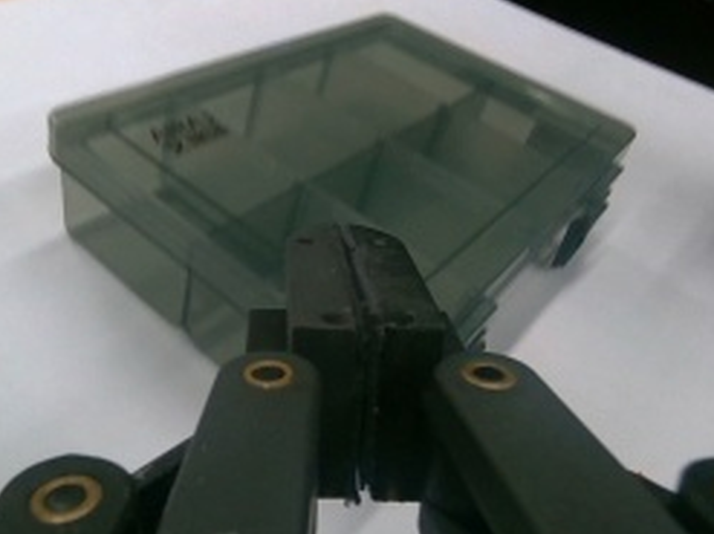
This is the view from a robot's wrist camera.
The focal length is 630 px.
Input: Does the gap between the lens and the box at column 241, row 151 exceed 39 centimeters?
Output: No.
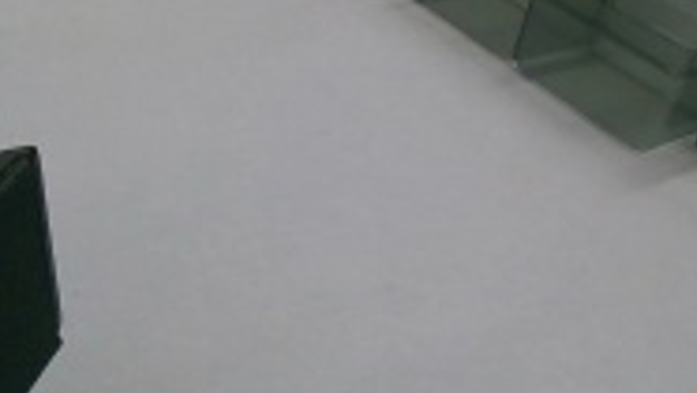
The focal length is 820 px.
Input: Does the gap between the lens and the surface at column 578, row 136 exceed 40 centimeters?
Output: No.
